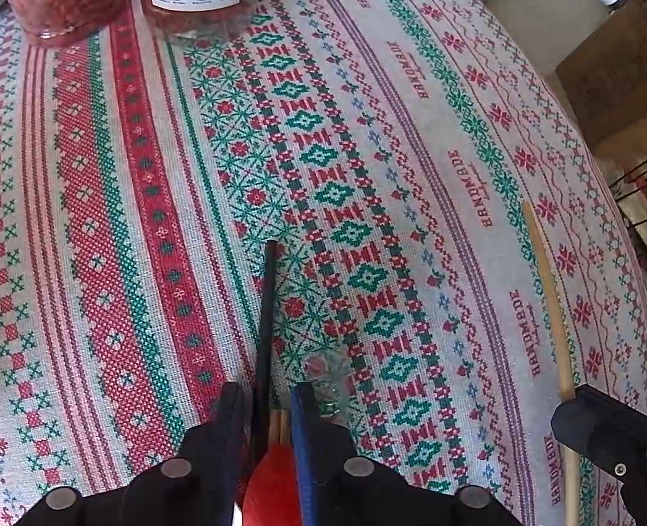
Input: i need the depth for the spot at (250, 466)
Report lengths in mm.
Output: Looks like 114 millimetres.
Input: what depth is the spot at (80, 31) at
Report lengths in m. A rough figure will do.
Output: Roughly 0.14 metres.
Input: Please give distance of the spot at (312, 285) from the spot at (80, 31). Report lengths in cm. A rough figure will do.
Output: Straight line: 17 centimetres.
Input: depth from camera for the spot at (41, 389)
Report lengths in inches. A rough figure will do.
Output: Looks like 4 inches.
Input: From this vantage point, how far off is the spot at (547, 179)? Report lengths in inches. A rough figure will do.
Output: It's roughly 7 inches from the lens.
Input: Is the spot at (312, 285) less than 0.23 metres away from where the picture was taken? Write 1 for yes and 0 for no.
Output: 1
